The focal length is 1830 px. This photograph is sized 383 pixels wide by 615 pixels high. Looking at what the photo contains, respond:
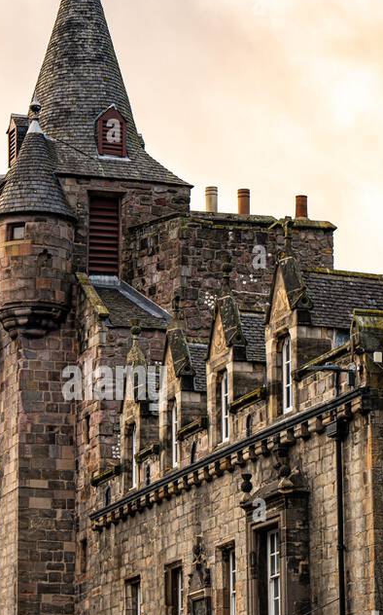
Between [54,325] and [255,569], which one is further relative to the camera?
[54,325]

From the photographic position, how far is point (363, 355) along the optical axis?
92.2 feet

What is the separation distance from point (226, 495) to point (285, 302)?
405 cm

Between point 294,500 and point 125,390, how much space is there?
10.3 meters

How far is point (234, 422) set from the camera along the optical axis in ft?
108

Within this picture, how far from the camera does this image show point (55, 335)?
41802 mm

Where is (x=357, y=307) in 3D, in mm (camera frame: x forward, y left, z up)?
(30804, -2764, -13)

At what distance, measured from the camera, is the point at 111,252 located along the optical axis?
43768 millimetres

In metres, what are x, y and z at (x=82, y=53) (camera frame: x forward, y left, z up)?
(46.77, 2.77, 6.41)

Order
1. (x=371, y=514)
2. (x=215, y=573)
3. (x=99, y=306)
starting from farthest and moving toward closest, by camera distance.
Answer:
(x=99, y=306) > (x=215, y=573) > (x=371, y=514)

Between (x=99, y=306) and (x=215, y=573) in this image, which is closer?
(x=215, y=573)

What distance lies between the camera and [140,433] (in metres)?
37.7

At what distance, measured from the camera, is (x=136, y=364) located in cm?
3768

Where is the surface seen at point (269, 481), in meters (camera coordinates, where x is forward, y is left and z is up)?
(30.86, -1.32, -2.92)

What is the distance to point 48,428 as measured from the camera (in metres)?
41.4

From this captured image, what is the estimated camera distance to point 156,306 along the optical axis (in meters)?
42.6

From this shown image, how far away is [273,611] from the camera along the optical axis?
3055cm

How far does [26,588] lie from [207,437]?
8323 mm

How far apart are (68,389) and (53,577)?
4.27 m

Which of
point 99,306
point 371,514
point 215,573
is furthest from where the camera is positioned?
point 99,306

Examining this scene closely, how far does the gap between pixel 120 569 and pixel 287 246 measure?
8708 mm

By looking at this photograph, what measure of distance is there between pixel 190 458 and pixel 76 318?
25.7ft

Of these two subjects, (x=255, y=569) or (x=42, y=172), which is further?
(x=42, y=172)
